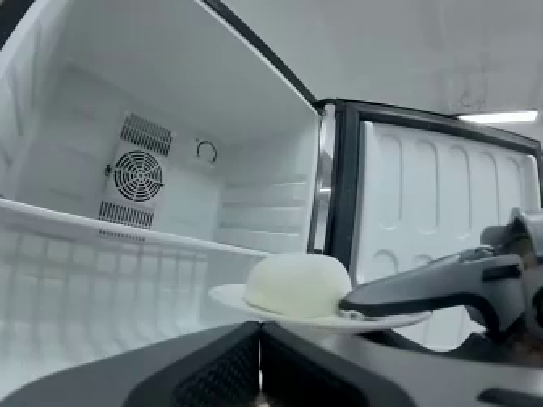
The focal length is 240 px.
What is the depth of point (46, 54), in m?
0.173
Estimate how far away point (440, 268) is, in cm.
12.0
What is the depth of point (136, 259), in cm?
36.6
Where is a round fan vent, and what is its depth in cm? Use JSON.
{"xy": [138, 170], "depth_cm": 35.6}
